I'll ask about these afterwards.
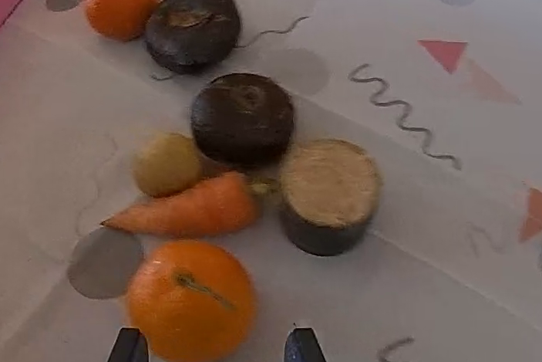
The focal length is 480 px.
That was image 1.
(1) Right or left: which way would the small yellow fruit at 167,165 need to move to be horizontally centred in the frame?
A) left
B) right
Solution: B
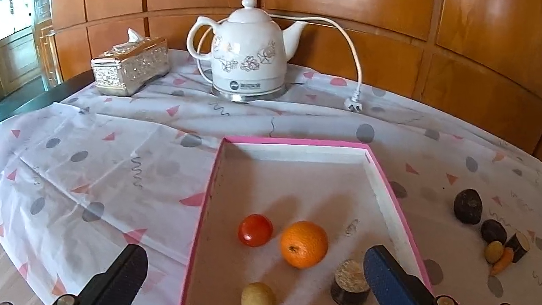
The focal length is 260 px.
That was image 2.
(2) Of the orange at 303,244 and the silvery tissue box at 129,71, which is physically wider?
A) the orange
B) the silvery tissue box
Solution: B
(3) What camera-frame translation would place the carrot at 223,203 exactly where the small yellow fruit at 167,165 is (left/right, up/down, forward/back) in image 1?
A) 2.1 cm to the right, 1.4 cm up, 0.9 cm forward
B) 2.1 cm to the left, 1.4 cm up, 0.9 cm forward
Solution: B
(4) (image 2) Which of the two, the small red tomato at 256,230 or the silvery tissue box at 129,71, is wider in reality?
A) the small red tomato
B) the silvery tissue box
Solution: B
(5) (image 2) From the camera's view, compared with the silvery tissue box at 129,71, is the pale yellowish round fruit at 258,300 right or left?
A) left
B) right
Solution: B
